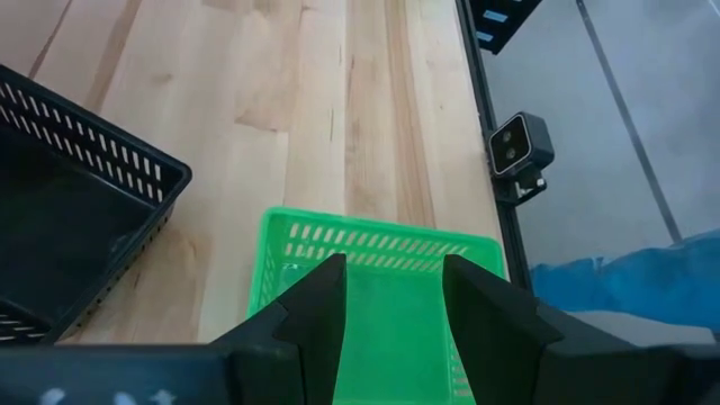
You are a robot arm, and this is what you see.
- Can you tell me the distance from the gripper's fingers to the green basket at pixel (x=401, y=367)? Give it in cm.
- About 16.4 cm straight-line.
- Which way is the black basket at pixel (x=91, y=185) from the fingertips, left or right, and how far? Give it in cm.
- Around 18.5 cm left.
- how far forward must the claw go to be level with the black basket at pixel (x=91, y=185)
Give it in cm.
- 12.6 cm ahead.
